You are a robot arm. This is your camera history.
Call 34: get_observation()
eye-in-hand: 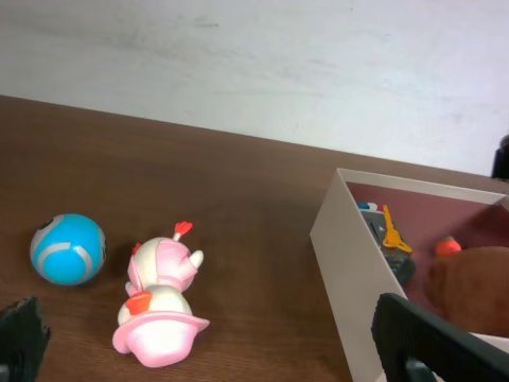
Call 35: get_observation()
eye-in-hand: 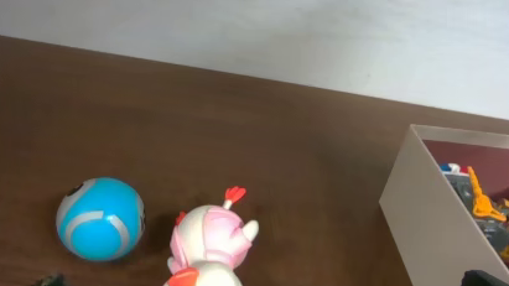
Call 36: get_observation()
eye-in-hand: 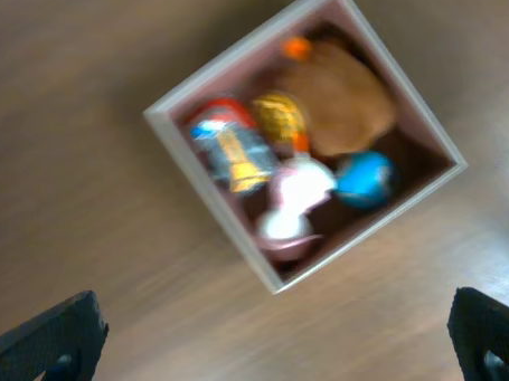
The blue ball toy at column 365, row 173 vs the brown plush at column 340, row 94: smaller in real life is the blue ball toy.
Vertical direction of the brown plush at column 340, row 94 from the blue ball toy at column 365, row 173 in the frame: up
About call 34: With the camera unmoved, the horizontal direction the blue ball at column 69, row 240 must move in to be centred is right.
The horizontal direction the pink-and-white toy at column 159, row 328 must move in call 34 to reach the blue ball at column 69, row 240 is left.
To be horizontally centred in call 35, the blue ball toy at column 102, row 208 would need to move right.
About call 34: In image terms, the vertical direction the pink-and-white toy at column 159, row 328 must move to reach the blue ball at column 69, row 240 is up.
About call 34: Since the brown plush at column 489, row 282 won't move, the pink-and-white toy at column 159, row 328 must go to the right in the image to meet it.
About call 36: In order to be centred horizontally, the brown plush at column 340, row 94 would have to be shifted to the left.
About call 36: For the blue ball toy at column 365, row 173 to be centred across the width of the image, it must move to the left.
